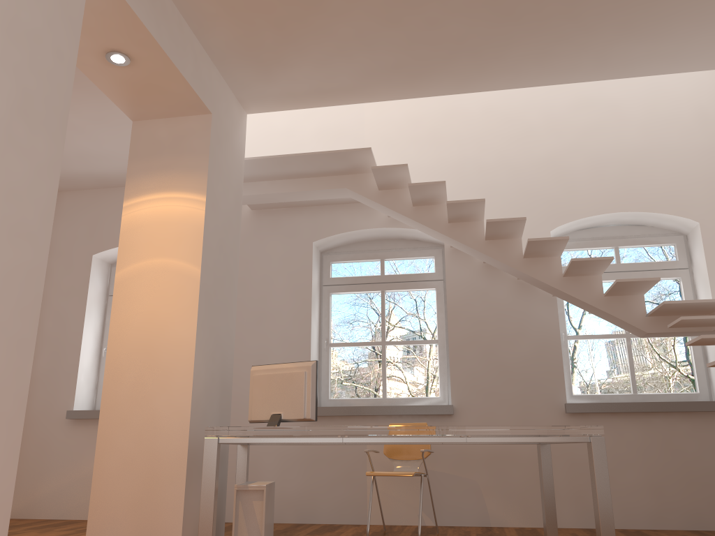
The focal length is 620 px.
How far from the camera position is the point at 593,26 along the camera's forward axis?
13.9ft

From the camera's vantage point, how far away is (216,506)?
340cm

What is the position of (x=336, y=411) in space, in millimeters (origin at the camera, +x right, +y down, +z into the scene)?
(-193, 1300, 5610)

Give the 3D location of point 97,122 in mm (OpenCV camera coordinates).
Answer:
(-2286, -1279, 5441)

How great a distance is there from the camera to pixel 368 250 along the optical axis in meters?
6.45

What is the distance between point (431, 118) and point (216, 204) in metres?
2.78

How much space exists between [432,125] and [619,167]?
1.85m

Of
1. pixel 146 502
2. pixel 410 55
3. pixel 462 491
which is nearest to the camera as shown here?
pixel 146 502

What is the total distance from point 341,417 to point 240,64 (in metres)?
3.15

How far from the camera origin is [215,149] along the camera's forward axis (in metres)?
4.57

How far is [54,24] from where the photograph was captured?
2773mm

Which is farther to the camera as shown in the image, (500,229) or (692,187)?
(692,187)

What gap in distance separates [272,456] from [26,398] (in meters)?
3.47

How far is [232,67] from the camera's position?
466cm

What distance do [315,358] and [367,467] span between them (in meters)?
1.16

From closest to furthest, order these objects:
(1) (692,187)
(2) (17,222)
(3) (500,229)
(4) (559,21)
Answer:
(2) (17,222)
(4) (559,21)
(3) (500,229)
(1) (692,187)

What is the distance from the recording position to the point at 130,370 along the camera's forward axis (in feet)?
13.4

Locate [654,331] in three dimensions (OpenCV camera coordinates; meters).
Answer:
(2.29, 0.49, 4.78)

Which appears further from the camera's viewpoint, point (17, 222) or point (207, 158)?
point (207, 158)

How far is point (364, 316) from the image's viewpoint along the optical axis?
8.07 m

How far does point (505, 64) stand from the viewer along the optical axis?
4.64m

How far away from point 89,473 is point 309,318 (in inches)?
101

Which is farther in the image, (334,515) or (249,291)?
(249,291)
